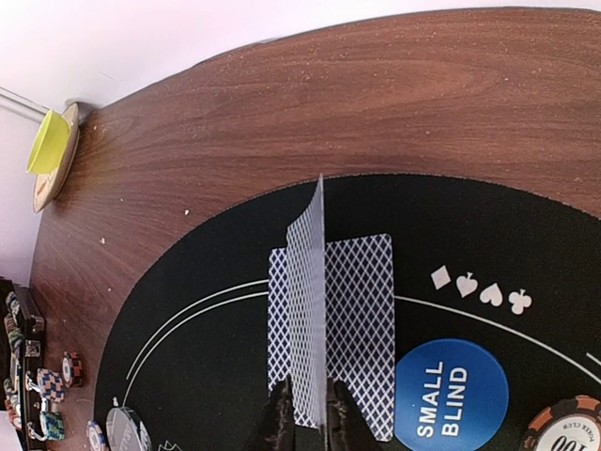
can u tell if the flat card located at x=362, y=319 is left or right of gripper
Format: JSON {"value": "right"}
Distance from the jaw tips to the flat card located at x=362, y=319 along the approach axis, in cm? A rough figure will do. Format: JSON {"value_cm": 4}
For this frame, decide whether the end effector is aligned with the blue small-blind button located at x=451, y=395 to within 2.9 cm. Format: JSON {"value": false}
